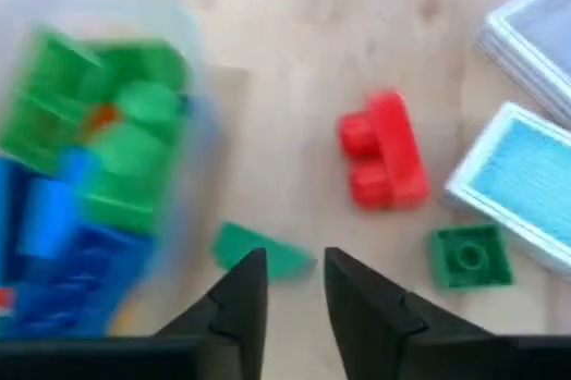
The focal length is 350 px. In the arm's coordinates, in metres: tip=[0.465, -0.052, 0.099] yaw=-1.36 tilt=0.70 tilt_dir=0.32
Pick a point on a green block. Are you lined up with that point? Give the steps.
Green block: at (282, 259)
Spot straight below the gripper: (294, 289)
Gap right in the image ≈ -0.007 m
Gap up in the image ≈ 0.016 m
Image right, in the arm's axes = (cos(yaw), sin(yaw)) = (cos(-1.36), sin(-1.36)) = (0.209, -0.978)
Image up, in the arm's axes = (-sin(yaw), cos(yaw)) = (0.978, 0.209)
Move = gap right · image right + gap up · image up = -0.007 · (0.209, -0.978) + 0.016 · (0.978, 0.209) = (0.014, 0.010) m
Goal = tip + move = (0.465, -0.052) + (0.014, 0.010) = (0.479, -0.042) m
Length of the move = √(0.014² + 0.010²) = 0.017 m
Lined up (within 0.02 m)? 0.017 < 0.02, so yes
